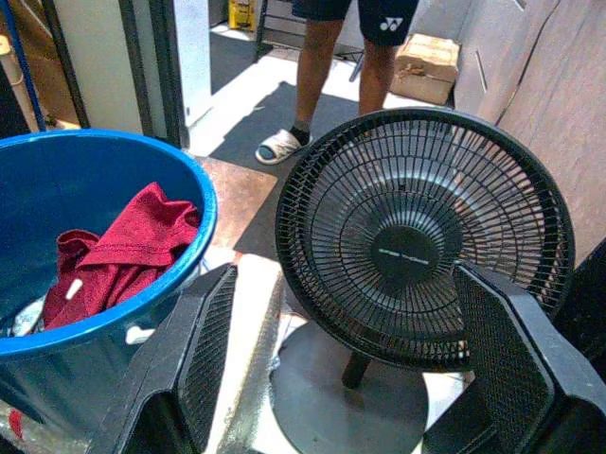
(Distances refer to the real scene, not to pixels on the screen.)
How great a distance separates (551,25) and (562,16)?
4.4 cm

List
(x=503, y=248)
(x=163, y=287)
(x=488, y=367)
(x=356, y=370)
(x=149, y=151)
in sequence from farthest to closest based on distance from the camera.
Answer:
(x=356, y=370)
(x=149, y=151)
(x=503, y=248)
(x=163, y=287)
(x=488, y=367)

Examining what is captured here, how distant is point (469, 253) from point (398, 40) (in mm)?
927

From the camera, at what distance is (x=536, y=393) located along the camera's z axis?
0.229ft

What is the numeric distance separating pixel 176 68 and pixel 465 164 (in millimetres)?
1073

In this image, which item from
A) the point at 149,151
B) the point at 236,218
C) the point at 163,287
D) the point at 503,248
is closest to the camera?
the point at 163,287

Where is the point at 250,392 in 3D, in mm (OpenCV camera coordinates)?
(-85, 275, 635)

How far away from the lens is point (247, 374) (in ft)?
2.00

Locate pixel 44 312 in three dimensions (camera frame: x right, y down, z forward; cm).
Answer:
(-29.0, 9.9, 43.6)

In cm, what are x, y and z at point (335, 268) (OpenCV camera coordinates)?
(4.4, 5.7, 51.3)

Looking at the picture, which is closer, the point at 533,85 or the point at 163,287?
the point at 163,287

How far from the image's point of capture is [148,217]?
1.451 feet

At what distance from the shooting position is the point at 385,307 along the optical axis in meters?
0.51

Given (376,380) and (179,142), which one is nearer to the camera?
(376,380)

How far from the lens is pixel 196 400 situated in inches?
3.01

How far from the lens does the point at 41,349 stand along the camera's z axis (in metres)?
0.27

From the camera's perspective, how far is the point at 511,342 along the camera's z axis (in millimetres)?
80

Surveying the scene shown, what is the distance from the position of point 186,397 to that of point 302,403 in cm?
78.8

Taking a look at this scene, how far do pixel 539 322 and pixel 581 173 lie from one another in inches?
25.92

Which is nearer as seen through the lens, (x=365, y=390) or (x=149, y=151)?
(x=149, y=151)

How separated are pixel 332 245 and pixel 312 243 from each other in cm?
2.8

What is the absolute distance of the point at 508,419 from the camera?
0.264ft

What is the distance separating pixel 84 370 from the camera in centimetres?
34.3
